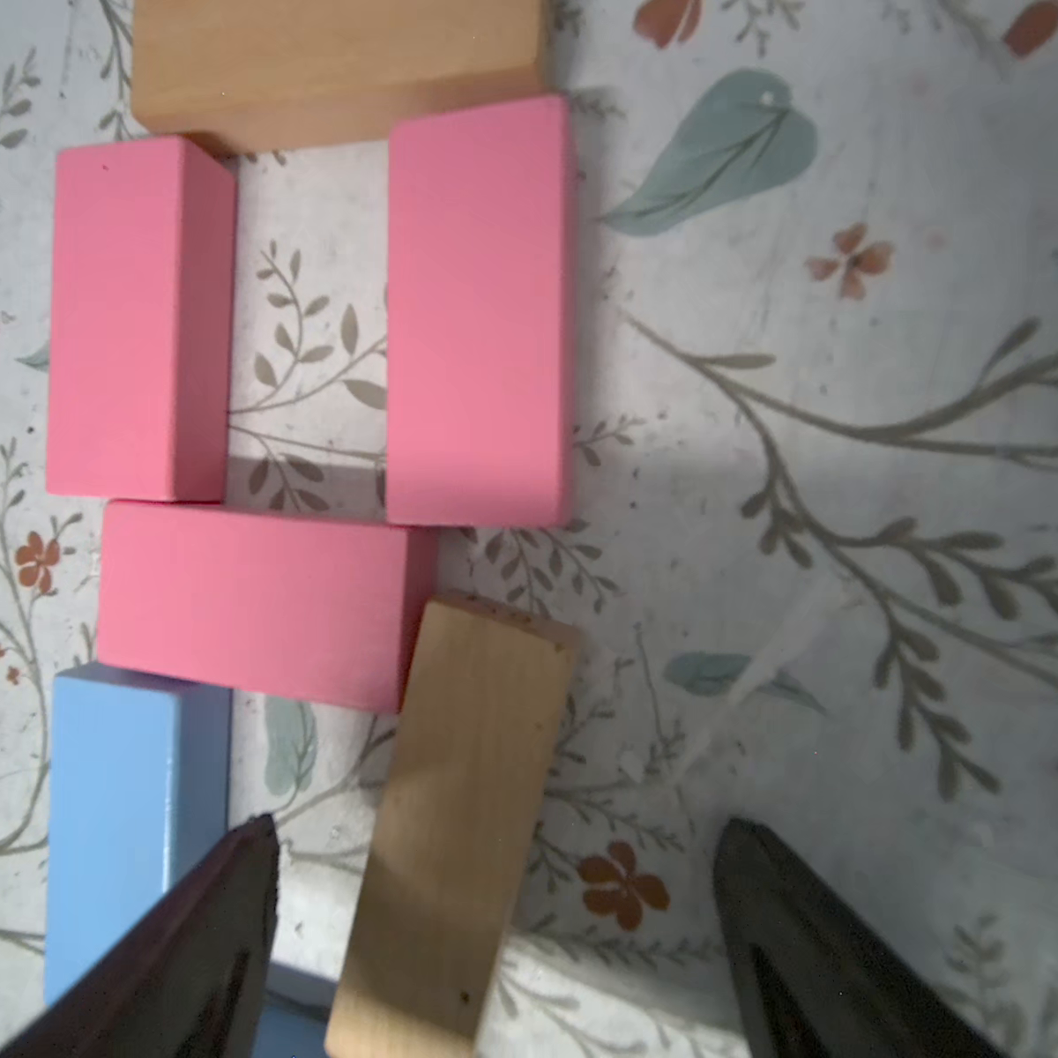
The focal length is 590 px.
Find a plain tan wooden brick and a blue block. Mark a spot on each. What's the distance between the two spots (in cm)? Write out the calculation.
Plain tan wooden brick: pixel (491, 659), depth: about 9.1 cm
Blue block: pixel (138, 780), depth: about 10.7 cm
Difference in the image plane: about 6.9 cm
Depth difference = 10.7 - 9.1 = 1.6 cm
Distance = sqrt(difference in the image plane^2 + depth difference^2) = sqrt(6.9^2 + 1.6^2) = 7.1 cm
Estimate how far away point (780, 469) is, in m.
0.10
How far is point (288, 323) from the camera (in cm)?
11.6
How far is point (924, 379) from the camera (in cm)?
9.0
